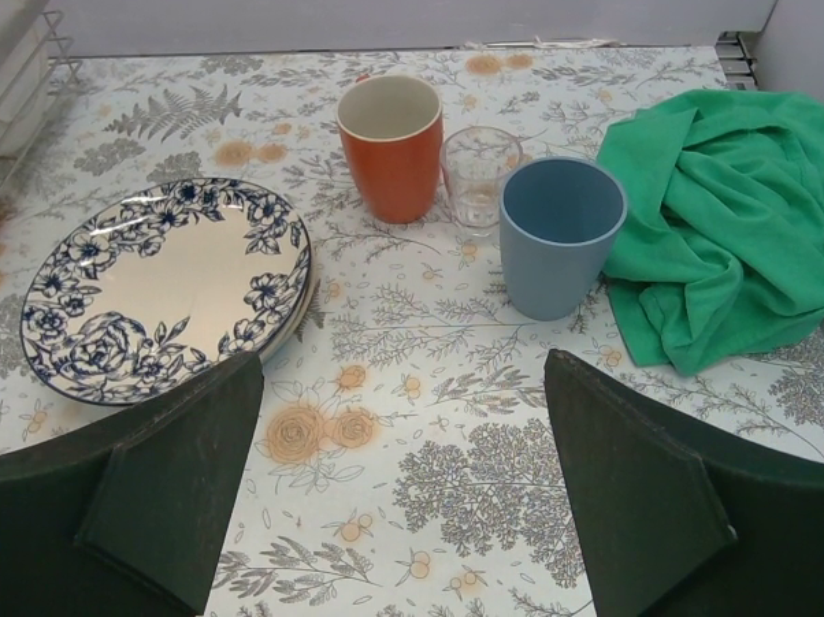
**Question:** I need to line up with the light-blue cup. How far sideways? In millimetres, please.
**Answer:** 110 right

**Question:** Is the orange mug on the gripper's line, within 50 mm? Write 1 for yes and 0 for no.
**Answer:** 0

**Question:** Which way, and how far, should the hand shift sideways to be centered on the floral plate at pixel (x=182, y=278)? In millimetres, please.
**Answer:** 176 left

